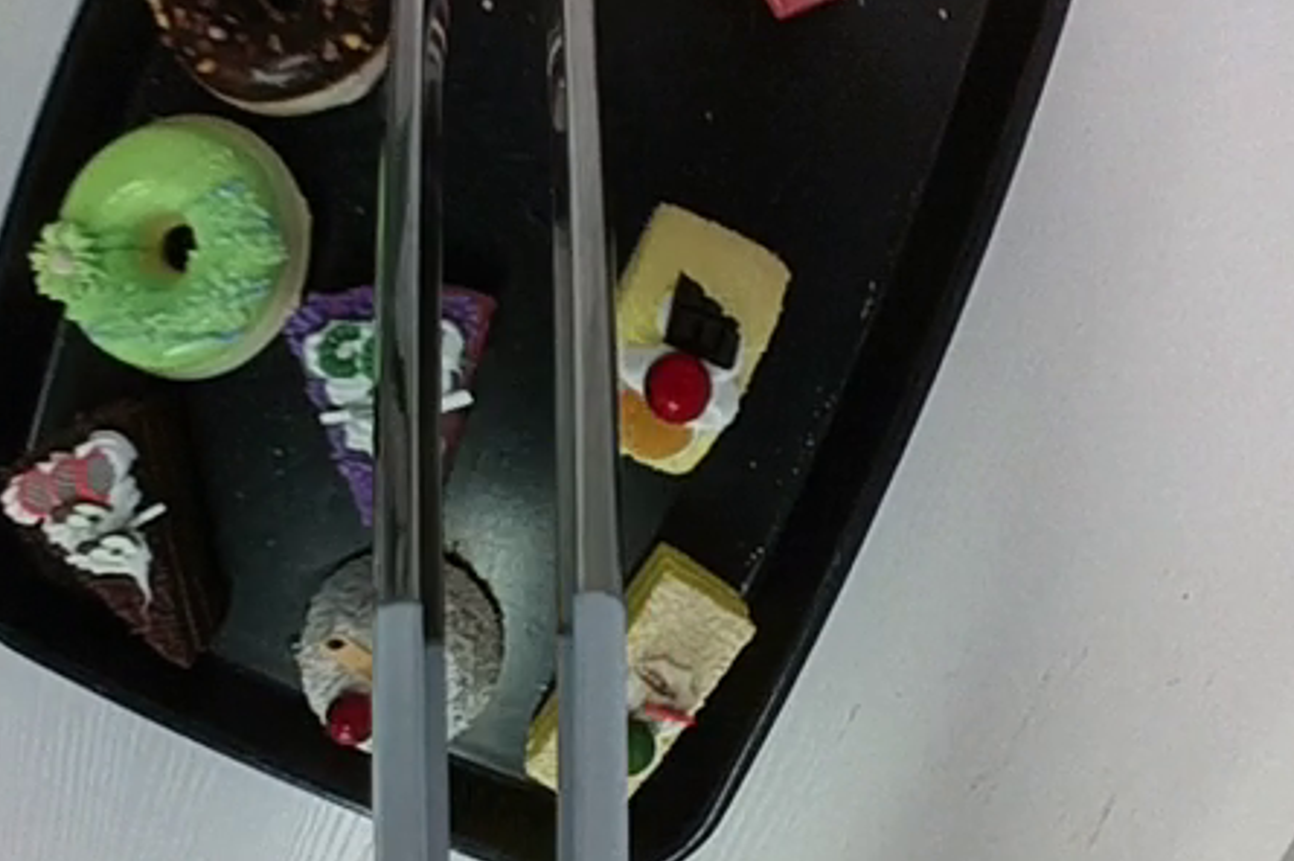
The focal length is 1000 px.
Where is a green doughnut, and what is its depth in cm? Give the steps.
Position in the image: (175, 245)
Endpoints: (110, 355), (256, 137)
Apparent span = sqrt((256 - 110)**2 + (355 - 137)**2) = 262 px
Physical span ~ 6.6 cm
Distance = focal length * physical span / apparent span = 1000 * 6.6 / 262 = 25.2 cm
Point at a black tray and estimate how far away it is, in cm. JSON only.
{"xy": [847, 132], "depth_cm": 24.6}
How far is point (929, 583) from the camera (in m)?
0.263
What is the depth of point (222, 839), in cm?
29.4
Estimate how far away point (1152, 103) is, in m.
0.237
